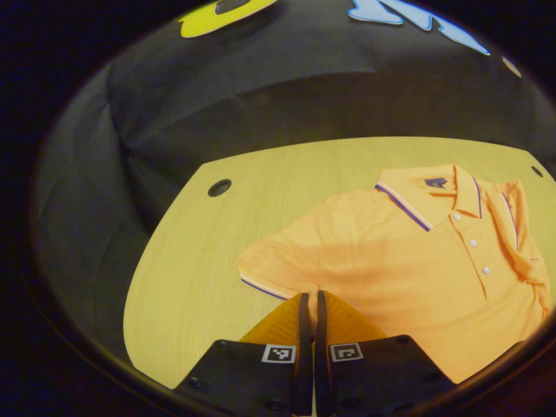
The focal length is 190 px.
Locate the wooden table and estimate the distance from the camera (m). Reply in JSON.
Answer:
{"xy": [200, 260], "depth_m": 0.247}

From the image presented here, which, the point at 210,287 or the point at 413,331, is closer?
the point at 413,331

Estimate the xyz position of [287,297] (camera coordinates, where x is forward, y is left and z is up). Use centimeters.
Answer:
(15.5, -0.6, -9.4)

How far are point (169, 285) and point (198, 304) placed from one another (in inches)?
3.12

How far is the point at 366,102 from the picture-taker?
30.3 cm

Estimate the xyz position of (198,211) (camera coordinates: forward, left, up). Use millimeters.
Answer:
(343, 158, -5)

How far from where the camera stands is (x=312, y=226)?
218 mm

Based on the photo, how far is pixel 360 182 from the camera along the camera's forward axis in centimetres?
26.8

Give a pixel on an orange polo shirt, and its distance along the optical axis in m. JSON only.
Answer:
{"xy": [402, 272], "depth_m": 0.142}

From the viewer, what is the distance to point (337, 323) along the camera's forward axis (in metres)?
0.09

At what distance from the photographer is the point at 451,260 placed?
12.5 cm

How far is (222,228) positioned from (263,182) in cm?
12.3

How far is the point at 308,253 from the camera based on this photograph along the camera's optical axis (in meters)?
0.19

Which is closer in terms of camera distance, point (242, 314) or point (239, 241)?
point (242, 314)

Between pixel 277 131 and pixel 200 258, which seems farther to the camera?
pixel 277 131

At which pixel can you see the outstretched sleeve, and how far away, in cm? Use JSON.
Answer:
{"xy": [269, 263], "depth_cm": 19.0}

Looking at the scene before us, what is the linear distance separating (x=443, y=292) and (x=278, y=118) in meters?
0.46

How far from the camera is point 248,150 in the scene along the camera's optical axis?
0.47 metres

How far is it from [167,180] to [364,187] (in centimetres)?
66.6

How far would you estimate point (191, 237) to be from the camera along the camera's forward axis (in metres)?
0.29
